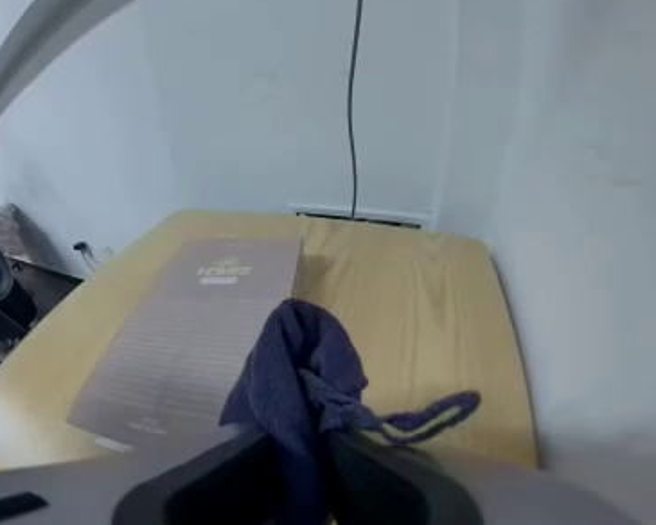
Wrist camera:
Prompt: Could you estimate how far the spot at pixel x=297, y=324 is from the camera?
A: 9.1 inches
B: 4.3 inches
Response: B

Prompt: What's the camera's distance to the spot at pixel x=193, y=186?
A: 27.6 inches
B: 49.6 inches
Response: A

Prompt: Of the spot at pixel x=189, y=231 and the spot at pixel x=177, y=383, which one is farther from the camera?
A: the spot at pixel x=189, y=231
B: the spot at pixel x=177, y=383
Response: A

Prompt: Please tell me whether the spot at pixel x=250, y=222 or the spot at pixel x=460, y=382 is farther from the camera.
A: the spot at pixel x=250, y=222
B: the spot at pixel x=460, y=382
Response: A

